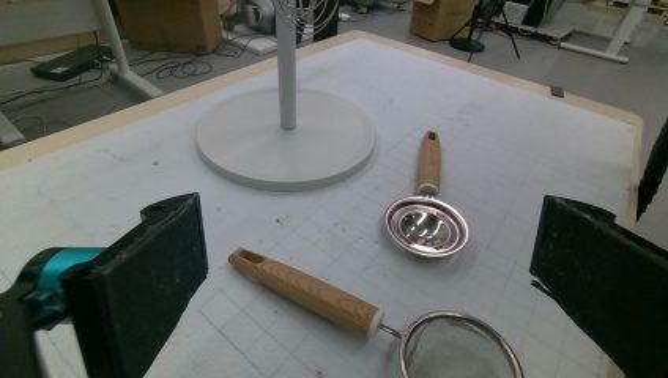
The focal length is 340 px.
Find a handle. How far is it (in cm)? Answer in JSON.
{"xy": [325, 300], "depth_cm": 22.7}
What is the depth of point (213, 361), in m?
0.213
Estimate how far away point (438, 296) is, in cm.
26.1
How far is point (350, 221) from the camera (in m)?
0.314
